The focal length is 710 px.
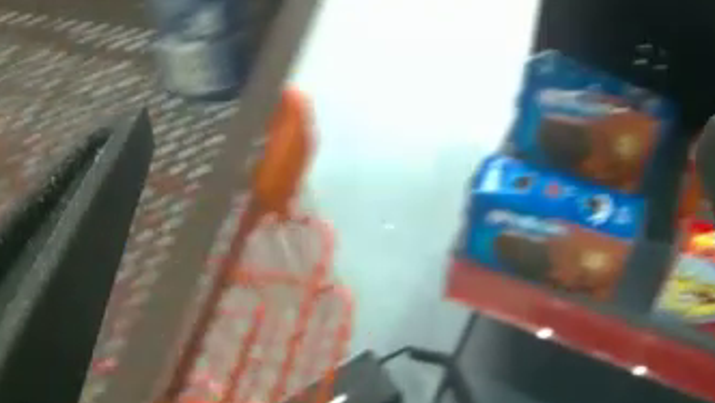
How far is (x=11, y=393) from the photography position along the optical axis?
81 mm

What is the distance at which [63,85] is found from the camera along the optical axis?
16.49 inches

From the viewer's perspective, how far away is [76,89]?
16.37 inches

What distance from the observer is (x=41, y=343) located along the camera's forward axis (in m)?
0.09

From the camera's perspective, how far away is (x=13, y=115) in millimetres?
406

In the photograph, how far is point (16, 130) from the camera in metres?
0.40
